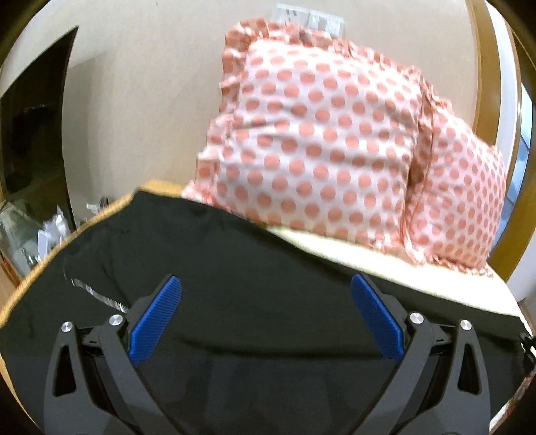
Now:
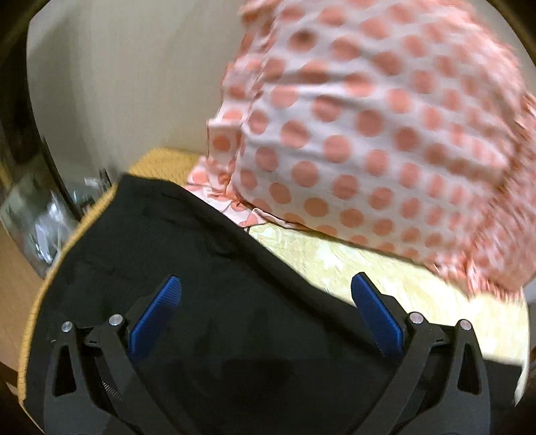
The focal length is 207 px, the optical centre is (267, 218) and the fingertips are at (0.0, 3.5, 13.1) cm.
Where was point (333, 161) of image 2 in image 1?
[279, 172]
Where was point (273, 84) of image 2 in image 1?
[238, 131]
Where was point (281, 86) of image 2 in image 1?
[242, 131]
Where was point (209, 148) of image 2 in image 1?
[196, 174]
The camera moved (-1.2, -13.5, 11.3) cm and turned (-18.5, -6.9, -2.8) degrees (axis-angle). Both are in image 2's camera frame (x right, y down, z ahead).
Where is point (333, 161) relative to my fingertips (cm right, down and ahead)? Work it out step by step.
Match in image 1: (279, 172)
Lens distortion: small
With the camera's turn undone = (279, 172) rotated by (18.5, 6.9, 2.8) degrees = (312, 93)
Parallax in y = 93 - 161 = -68 px
Pixels from centre = 93 - 218 = -125 px
Depth = (focal length × move down - pixels from centre × move ahead) / parallax = (207 × (-13.5) - (-125) × 11.3) / (-68) = (-2794.5 - (-1412.5)) / (-68) = -1382 / (-68) = 20.3 cm
Right of the camera ≈ 6.9 cm
Down from the camera ≈ -6.0 cm
From the fingertips = (right, down, depth) - fingertips = (6.9, -6.0, 20.3) - (0.0, 3.5, 13.1) = (6.9, -9.5, 7.2) cm
Between the fingers? no
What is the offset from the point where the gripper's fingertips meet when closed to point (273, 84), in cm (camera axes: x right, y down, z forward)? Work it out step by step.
Match in image 1: (238, 131)
Lens distortion: too large to triangulate
Depth ≈ 18.1 cm
Right of the camera ≈ 0.6 cm
Down from the camera ≈ -13.9 cm
From the fingertips = (right, down, depth) - fingertips = (0.6, -13.9, 18.1) - (0.0, 3.5, 13.1) = (0.6, -17.4, 5.0) cm
Between the fingers? no
